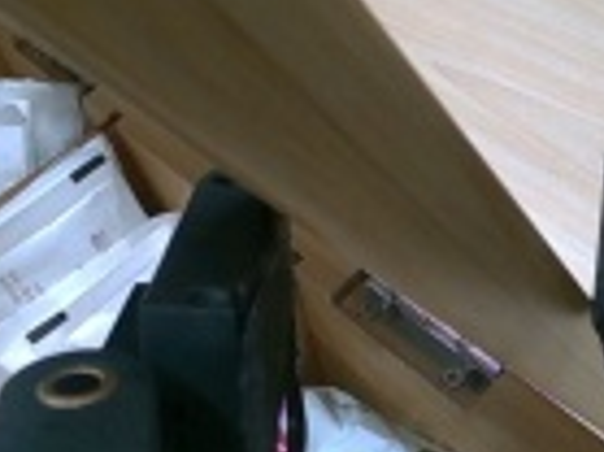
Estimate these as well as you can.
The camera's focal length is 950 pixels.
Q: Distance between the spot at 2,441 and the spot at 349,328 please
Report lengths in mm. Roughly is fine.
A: 144mm.
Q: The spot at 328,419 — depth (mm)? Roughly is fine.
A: 205mm.
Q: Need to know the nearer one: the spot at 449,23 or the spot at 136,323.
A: The spot at 136,323.
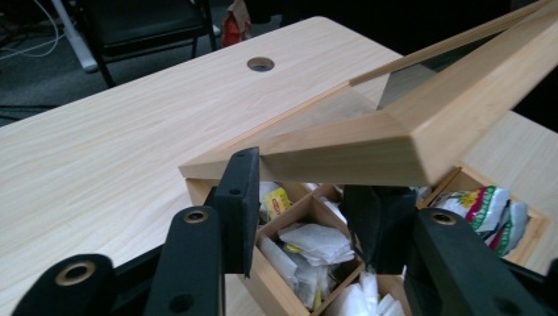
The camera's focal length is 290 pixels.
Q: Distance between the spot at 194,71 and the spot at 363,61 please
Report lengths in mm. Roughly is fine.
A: 312mm.
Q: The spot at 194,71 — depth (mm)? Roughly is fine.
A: 487mm.
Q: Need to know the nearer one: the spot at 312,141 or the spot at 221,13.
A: The spot at 312,141.
